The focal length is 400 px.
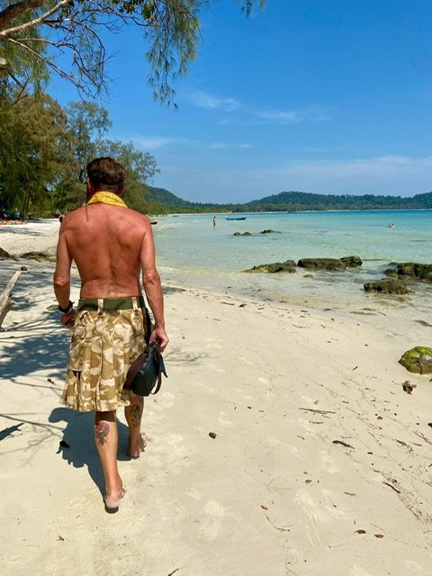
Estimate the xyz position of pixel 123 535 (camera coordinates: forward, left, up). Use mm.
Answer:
(2248, 515, -1378)

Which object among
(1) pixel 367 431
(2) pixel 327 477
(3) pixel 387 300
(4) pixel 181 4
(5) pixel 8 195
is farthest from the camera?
(5) pixel 8 195

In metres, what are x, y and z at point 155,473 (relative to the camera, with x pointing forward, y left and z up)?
(2.80, 0.42, -1.29)

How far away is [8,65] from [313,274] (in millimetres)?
12924

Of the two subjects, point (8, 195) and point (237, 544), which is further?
point (8, 195)

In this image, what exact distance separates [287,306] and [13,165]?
25114 millimetres

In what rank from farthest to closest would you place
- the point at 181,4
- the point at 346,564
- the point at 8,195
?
the point at 8,195 → the point at 181,4 → the point at 346,564

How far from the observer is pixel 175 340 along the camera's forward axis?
5.87 metres

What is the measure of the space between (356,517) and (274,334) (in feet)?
14.2

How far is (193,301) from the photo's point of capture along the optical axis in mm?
8977

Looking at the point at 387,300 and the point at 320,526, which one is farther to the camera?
the point at 387,300

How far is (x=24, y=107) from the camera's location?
2819cm

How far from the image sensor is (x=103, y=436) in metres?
2.41

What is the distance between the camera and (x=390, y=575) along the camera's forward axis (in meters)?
2.14

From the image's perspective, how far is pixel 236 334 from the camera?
6.55m

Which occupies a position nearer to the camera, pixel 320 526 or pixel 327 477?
pixel 320 526

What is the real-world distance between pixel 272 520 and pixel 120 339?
4.74 ft

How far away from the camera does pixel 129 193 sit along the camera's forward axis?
4978 cm

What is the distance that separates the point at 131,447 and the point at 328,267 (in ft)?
55.3

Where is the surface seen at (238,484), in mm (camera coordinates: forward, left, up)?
(2785, -152, -1359)

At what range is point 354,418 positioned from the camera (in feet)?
13.2

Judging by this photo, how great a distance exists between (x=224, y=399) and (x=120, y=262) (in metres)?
2.32

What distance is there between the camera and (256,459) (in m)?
3.12
